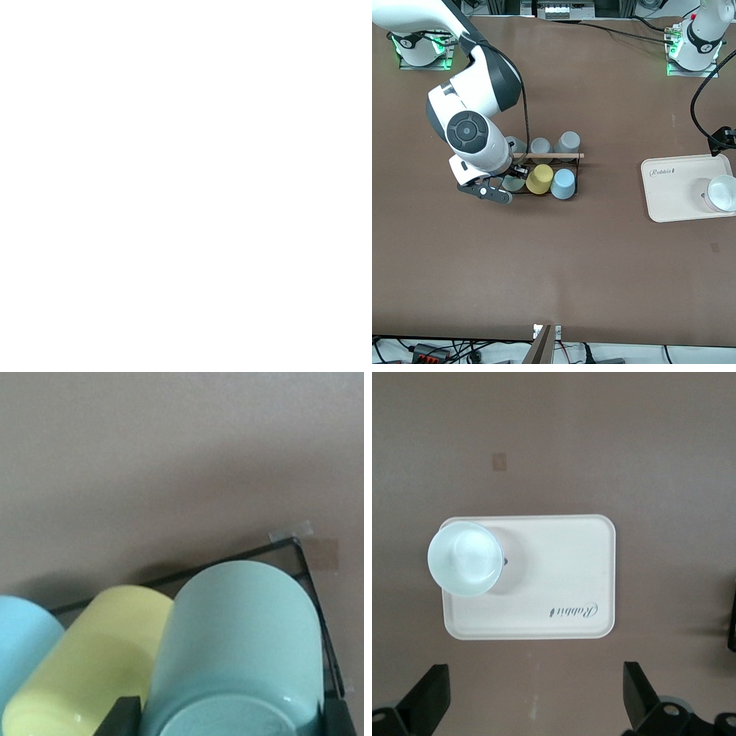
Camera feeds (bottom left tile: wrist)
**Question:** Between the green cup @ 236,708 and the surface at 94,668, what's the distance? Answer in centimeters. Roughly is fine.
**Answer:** Roughly 10 centimetres

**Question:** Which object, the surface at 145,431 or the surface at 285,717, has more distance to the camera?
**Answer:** The surface at 145,431

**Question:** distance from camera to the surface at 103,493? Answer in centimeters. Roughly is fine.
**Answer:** Roughly 35 centimetres

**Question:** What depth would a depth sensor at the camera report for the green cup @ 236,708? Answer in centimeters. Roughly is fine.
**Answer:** Roughly 13 centimetres

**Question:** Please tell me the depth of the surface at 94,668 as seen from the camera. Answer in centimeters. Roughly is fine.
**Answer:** Roughly 22 centimetres

